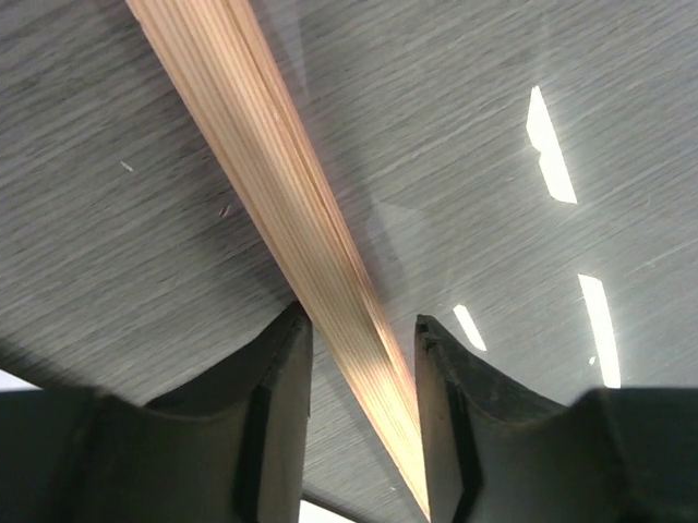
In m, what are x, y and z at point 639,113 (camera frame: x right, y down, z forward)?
(0.096, -0.049, 0.148)

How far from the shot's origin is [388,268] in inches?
6.11

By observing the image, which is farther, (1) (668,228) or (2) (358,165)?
(1) (668,228)

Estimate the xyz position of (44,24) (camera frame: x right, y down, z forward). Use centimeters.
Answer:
(-6.1, -4.8, 9.8)

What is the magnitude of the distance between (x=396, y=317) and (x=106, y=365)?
0.308 feet

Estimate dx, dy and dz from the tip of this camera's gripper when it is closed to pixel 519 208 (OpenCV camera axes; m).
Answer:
(0.052, -0.037, 0.007)

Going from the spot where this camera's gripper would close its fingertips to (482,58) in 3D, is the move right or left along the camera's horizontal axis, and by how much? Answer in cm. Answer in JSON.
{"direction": "right", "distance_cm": 3.1}

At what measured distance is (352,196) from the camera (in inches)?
5.41

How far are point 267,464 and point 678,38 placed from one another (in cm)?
16.4

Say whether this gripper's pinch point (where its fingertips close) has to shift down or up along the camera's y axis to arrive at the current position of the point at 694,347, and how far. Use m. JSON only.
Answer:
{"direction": "down", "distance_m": 0.027}

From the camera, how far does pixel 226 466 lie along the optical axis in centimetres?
6.2

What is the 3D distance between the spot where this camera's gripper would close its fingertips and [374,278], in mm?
15

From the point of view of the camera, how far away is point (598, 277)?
18.7 centimetres

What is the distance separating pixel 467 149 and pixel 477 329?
0.08 metres

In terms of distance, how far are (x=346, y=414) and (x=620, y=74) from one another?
15.5cm

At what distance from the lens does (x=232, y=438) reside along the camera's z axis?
0.06 m

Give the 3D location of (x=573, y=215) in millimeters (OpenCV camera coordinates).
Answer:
(81, -17, 165)

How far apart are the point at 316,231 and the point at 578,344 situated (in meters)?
0.15

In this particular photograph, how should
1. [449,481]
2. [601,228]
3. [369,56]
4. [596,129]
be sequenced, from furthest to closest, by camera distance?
[601,228] > [596,129] > [369,56] > [449,481]

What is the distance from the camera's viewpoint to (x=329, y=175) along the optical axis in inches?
5.20

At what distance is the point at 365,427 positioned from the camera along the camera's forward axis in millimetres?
199

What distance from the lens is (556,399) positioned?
0.23m

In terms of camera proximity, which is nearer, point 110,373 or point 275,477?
point 275,477

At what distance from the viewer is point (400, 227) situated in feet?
0.48

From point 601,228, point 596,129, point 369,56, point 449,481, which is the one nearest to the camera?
point 449,481

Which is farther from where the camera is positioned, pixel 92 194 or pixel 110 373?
pixel 110 373

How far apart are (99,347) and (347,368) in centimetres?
7.4
